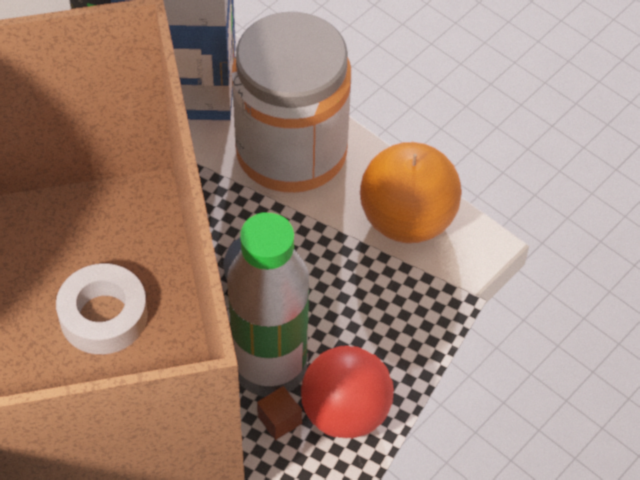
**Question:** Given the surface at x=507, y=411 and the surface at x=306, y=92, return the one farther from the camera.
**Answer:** The surface at x=507, y=411.

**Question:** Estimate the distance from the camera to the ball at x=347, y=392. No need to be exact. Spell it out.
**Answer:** Thirty-five inches.

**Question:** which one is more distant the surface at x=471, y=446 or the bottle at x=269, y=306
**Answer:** The surface at x=471, y=446.

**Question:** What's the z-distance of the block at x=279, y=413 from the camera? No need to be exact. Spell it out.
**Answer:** Thirty-six inches.

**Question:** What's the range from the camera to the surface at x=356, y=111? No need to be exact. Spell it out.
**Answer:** Eighty-seven inches.

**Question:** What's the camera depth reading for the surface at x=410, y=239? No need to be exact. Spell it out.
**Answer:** Thirty-nine inches.

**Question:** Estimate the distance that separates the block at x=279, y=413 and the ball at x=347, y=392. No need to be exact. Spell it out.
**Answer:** Two inches.

